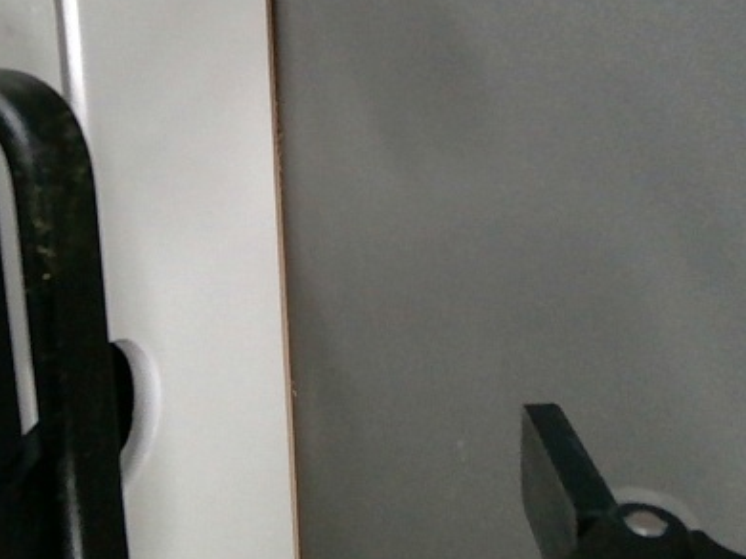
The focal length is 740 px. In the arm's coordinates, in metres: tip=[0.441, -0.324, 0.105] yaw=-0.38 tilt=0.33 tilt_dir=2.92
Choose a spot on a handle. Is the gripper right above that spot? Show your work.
Handle: at (54, 280)
Where the gripper would land: (429, 301)
Error right in the image ≈ -0.023 m
Error up in the image ≈ 0.052 m
Image right, in the arm's axes = (cos(yaw), sin(yaw)) = (cos(-0.38), sin(-0.38)) = (0.929, -0.371)
Image up, in the arm's axes = (-sin(yaw), cos(yaw)) = (0.371, 0.929)
Move = error right × image right + error up × image up = -0.023 × (0.929, -0.371) + 0.052 × (0.371, 0.929) = (-0.002, 0.057) m
Target = tip + move = (0.441, -0.324) + (-0.002, 0.057) = (0.439, -0.267) m
Distance to move = √((-0.002)² + 0.057²) = 0.057 m
Lined up (within 0.02 m)? 0.057 ≥ 0.02, so no
